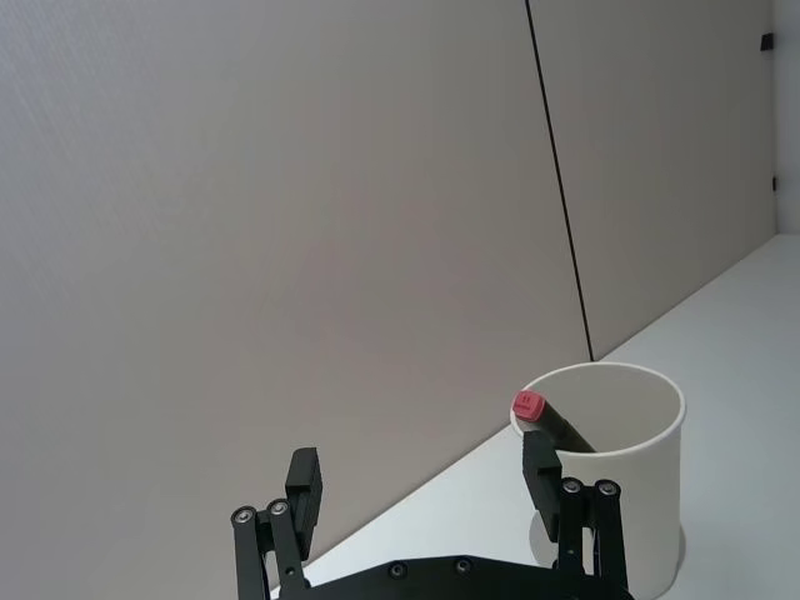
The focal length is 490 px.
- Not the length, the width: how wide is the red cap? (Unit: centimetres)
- about 1.3 cm
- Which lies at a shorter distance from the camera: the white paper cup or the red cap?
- the red cap
